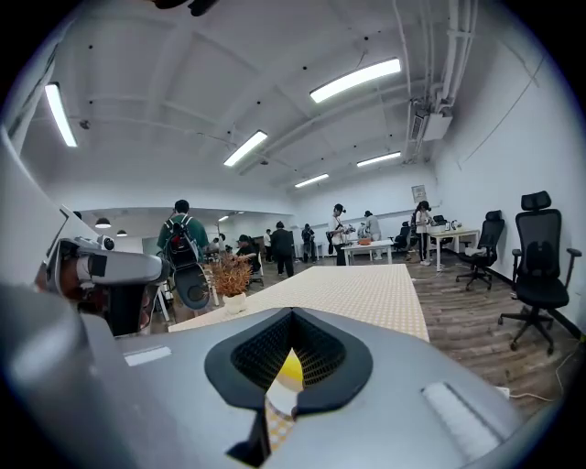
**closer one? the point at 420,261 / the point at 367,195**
The point at 420,261

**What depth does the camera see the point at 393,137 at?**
Roughly 9.1 feet

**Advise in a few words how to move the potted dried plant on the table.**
Lift gently by the pot.

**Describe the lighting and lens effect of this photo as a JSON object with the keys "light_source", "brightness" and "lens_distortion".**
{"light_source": "ceiling strip lights", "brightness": "well lit", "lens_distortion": "wide-angle fisheye with dark corners"}

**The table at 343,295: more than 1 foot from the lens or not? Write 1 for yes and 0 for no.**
1

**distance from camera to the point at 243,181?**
Roughly 13.8 feet

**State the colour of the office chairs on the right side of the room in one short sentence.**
The office chairs on the right are black.

